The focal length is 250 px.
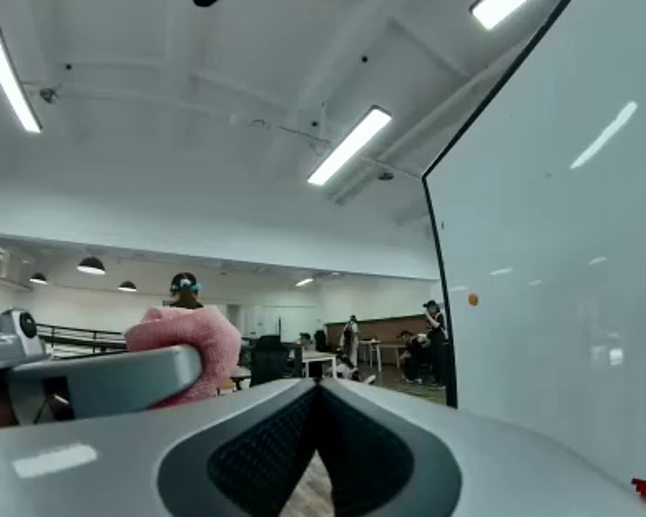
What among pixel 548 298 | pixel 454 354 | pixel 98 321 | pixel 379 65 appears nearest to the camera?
pixel 548 298

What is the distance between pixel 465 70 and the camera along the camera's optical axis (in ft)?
6.78

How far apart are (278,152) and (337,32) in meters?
1.78

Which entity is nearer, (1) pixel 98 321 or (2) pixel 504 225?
(2) pixel 504 225

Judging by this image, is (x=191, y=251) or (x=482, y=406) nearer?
(x=482, y=406)

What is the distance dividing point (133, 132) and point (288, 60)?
2261 millimetres

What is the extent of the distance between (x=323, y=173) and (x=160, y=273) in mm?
5169

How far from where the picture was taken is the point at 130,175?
9.630 ft

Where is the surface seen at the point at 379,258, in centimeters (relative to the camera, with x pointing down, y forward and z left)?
(0.0, 467.6, -106.6)

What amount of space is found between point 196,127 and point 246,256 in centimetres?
187.9

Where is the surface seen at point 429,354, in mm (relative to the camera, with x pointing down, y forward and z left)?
(1858, 4482, -2055)

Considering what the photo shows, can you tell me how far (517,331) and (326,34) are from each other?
8.592 feet

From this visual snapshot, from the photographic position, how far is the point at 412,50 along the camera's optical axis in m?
1.95

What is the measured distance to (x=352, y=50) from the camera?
1.99m

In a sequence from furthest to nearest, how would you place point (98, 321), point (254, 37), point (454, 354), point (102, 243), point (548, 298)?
point (98, 321), point (102, 243), point (254, 37), point (454, 354), point (548, 298)

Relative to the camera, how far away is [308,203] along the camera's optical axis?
164.04 inches

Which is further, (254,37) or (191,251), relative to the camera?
(191,251)

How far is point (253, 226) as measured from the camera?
3.65 m

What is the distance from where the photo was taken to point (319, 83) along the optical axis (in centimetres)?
233.9

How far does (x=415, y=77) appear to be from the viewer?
2231 mm

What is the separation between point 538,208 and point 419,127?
2.79 metres

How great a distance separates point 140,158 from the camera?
300.2 cm

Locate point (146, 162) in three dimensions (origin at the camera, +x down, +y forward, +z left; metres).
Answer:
(-1.397, 3.058, 2.534)
